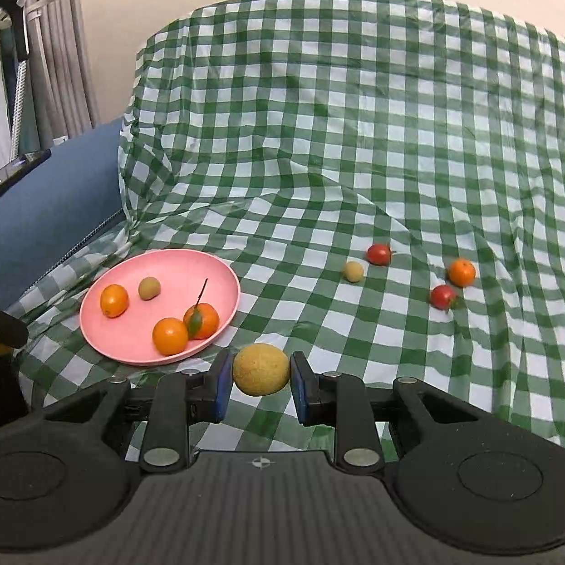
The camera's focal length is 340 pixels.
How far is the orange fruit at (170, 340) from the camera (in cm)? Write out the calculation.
Physical size ≈ 3.8 cm
Endpoints: (170, 317), (170, 355)
Apparent size = 355 - 317 = 38 px
Depth = focal length * physical size / apparent size = 340 * 3.8 / 38 = 34.0 cm
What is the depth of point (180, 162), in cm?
66.0
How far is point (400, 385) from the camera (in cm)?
8.9
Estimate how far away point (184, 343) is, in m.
0.33
